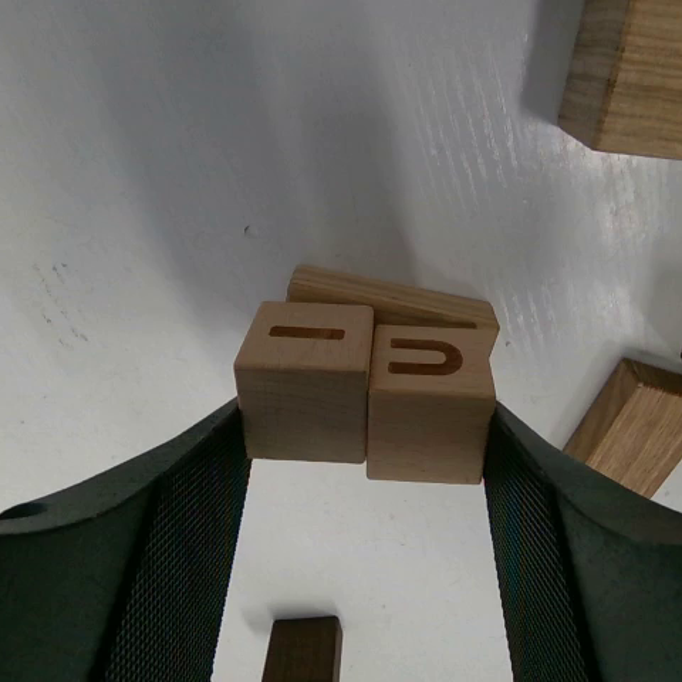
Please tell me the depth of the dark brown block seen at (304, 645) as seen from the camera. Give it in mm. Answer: 233 mm
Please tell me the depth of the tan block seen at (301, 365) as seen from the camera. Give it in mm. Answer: 129 mm
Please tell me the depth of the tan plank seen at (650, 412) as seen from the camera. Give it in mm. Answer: 169 mm
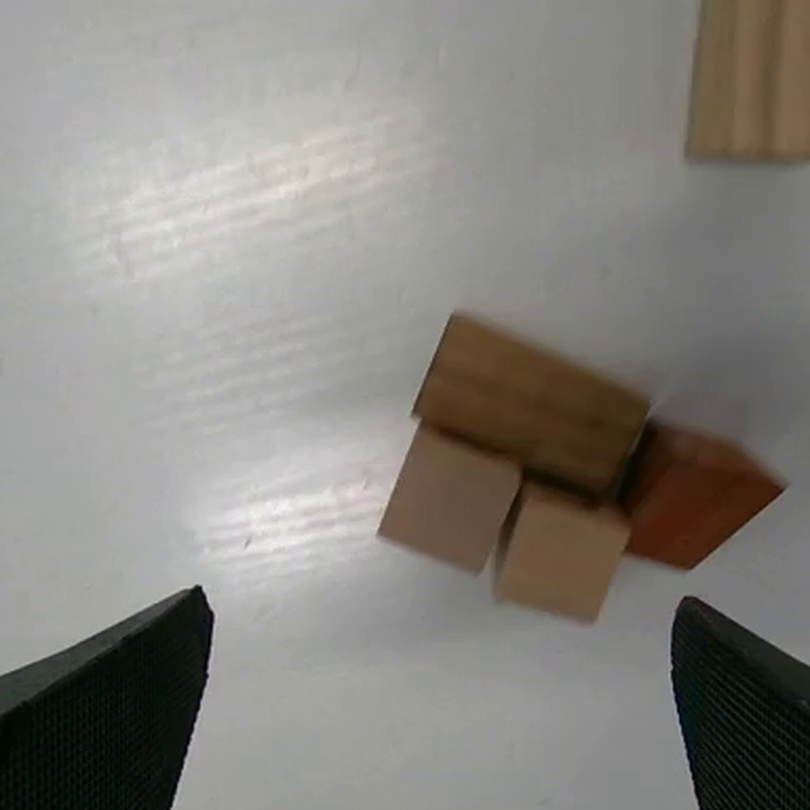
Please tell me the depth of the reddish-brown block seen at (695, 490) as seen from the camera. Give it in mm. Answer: 211 mm
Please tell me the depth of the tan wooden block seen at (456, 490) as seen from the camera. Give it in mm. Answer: 220 mm
